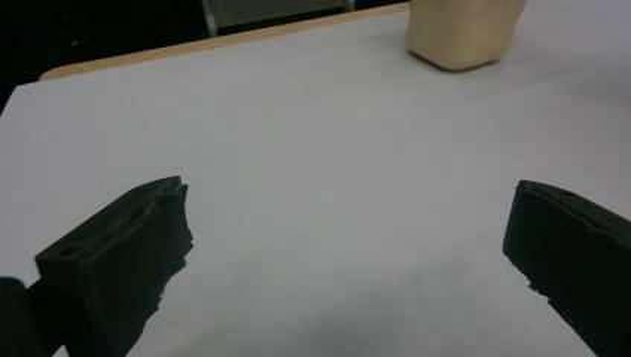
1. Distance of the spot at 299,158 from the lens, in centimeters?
about 22.6 cm
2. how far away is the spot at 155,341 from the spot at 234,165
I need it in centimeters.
about 11.6 cm
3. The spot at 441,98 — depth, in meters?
about 0.278 m
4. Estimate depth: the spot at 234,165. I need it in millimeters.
about 222 mm
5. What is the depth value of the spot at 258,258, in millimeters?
about 167 mm
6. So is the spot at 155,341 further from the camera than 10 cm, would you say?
yes
